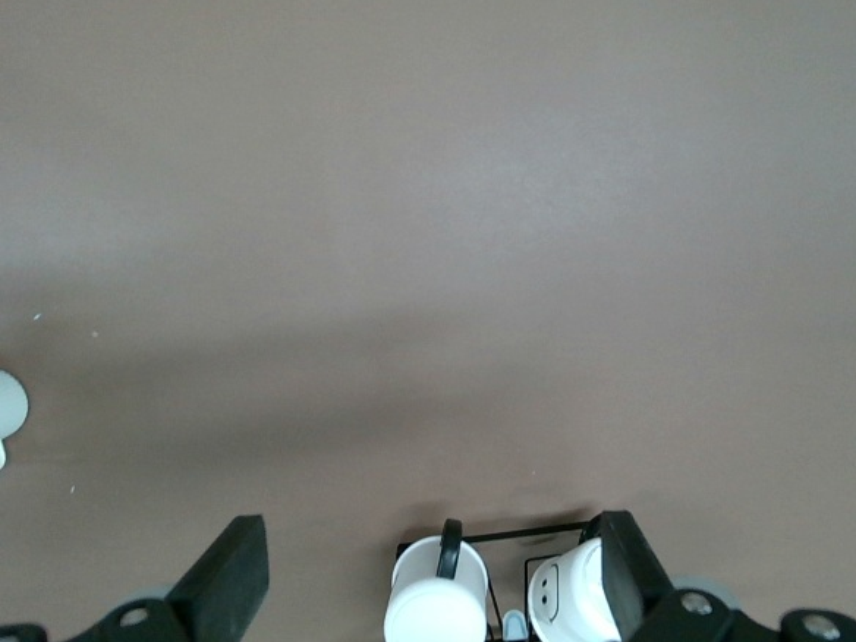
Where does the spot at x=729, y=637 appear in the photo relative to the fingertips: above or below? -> In the photo, the spot at x=729, y=637 is below the fingertips.
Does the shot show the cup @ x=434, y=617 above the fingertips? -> No.
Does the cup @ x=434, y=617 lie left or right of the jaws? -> For the cup @ x=434, y=617, it's left.
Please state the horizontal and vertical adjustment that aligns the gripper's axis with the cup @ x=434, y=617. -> Shift 19 mm to the left and 229 mm down.
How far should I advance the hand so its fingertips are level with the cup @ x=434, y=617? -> About 286 mm, forward only.
